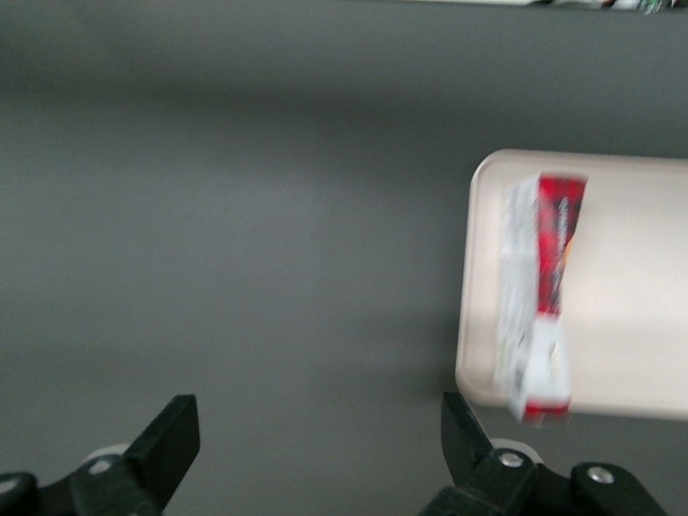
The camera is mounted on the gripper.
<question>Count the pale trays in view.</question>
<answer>One tray</answer>
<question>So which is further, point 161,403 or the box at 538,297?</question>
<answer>Of point 161,403 and the box at 538,297, the more remote from the camera is point 161,403.</answer>
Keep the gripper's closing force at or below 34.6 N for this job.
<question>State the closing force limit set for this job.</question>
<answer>The closing force limit is 34.6 N.</answer>
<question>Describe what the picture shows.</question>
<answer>A blurry red and white package lies at the left side of a pale tray on a grey surface, with two black gripper fingers at the bottom of the view.</answer>
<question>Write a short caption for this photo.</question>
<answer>Red and white package on a pale tray</answer>
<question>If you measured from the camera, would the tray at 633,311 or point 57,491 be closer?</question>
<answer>The tray at 633,311 and point 57,491 differ in depth, and the closer of them is point 57,491.</answer>
